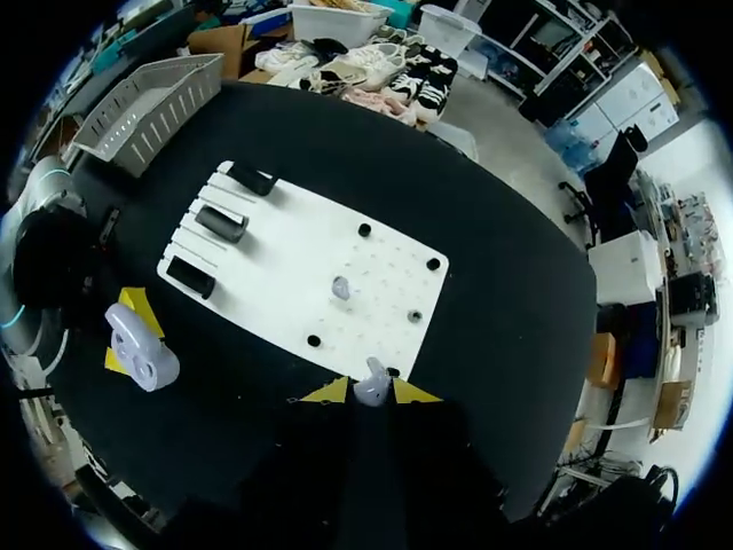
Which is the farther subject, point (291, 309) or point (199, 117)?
point (199, 117)

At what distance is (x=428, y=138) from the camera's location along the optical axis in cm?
30.7

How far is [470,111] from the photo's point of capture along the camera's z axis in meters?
1.501

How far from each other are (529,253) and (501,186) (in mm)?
116

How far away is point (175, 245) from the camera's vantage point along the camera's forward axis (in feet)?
0.657

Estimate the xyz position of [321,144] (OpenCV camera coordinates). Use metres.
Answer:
(-0.064, -0.183, 0.266)

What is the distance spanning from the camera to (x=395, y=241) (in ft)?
0.827

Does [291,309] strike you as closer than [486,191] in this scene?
Yes

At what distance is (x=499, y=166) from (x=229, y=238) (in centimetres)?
181.6

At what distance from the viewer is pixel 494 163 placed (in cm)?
140.6

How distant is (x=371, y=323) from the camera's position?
0.232 metres

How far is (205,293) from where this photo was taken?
179 mm

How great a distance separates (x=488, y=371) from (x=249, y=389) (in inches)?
10.62

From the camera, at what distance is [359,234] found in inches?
9.63

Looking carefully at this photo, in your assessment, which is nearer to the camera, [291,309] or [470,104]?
[291,309]

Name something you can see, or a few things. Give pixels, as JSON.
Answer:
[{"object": "earbud", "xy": [373, 399]}]

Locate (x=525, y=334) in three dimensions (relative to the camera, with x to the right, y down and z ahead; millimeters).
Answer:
(211, 63, 280)

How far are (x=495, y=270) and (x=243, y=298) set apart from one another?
29.6cm
